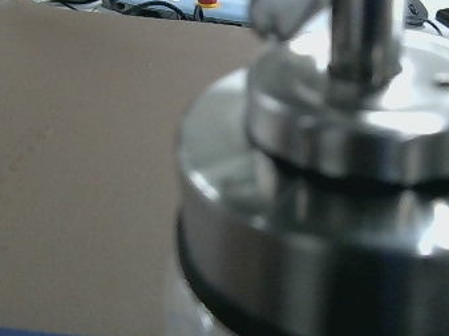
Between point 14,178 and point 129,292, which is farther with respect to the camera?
point 14,178

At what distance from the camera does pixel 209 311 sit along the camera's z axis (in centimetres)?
21.7

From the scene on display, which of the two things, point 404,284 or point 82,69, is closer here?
point 404,284

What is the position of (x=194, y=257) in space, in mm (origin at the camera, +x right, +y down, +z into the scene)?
(-10, 30, 213)

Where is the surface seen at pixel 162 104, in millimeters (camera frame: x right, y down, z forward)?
(-45, -47, 461)

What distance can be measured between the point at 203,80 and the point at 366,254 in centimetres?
33.9

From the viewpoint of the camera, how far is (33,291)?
299 mm

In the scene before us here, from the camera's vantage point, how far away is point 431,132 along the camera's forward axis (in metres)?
0.179

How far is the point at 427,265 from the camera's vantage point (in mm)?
178

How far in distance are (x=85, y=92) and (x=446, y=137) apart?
34.3 centimetres

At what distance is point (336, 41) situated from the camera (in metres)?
0.193

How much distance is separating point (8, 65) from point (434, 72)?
389 mm

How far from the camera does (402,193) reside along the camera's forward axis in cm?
18.8

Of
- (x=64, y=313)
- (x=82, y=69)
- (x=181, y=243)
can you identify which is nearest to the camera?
(x=181, y=243)

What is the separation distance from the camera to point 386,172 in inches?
7.19

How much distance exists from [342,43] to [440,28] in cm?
79.0

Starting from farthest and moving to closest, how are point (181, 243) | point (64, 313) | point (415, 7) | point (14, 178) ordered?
1. point (415, 7)
2. point (14, 178)
3. point (64, 313)
4. point (181, 243)

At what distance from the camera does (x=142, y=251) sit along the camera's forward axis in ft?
1.061

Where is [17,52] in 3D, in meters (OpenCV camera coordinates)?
(-0.171, -0.097, 0.530)

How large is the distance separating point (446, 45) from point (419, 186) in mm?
72

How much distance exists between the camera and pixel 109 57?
1.730 ft

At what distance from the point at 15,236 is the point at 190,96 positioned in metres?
0.186

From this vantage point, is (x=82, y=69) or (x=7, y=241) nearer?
(x=7, y=241)
